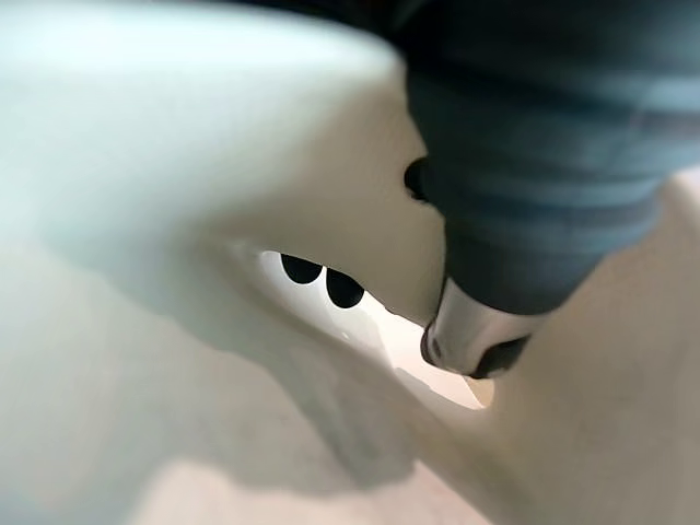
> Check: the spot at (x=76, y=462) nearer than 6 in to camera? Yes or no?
Yes.
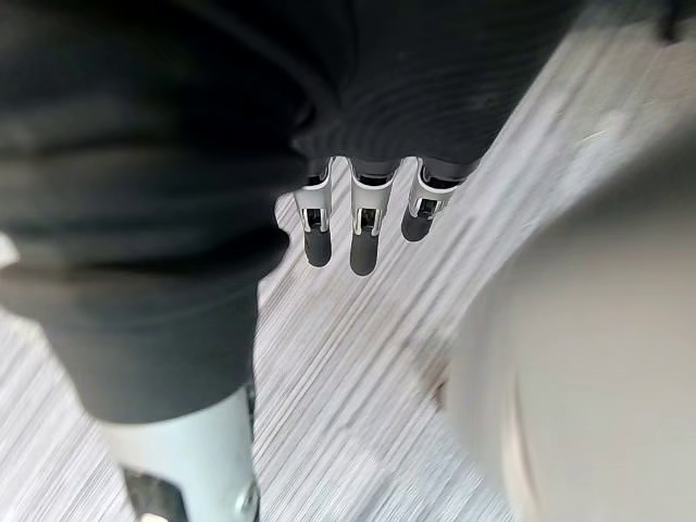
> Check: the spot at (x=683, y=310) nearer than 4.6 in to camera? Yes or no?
No.
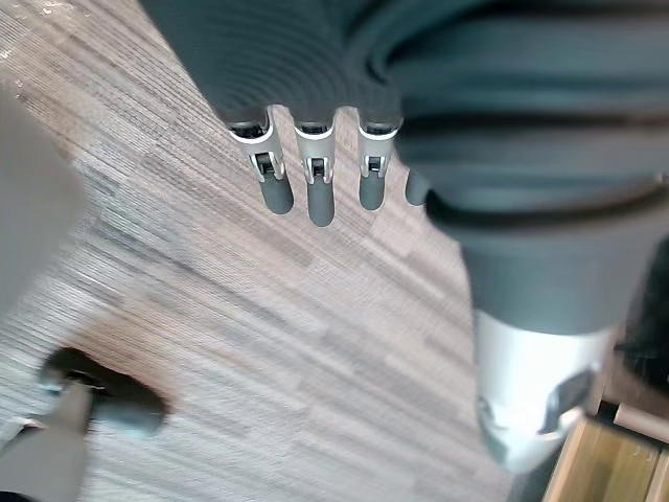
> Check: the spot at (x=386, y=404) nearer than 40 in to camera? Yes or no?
Yes.
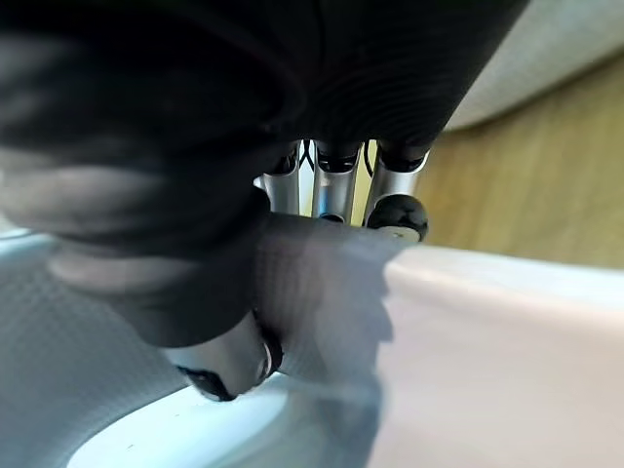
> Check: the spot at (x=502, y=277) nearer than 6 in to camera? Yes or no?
Yes.
